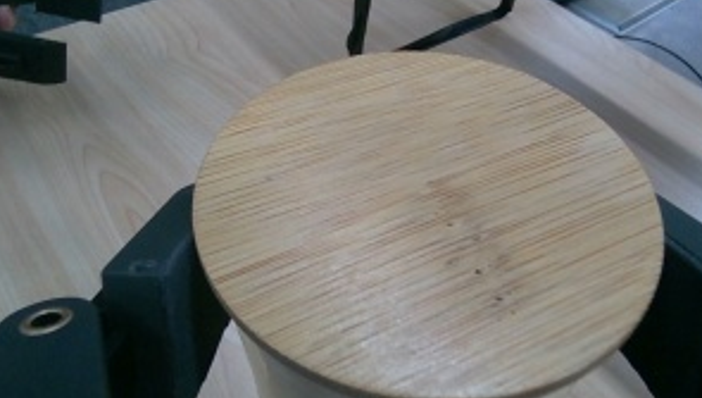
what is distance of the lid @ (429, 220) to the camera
Its depth is about 7.2 centimeters.
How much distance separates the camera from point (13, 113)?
That's 35.7 centimeters.
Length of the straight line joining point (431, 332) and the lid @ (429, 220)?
Straight line: 1.7 centimeters.
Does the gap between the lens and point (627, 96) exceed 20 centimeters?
yes
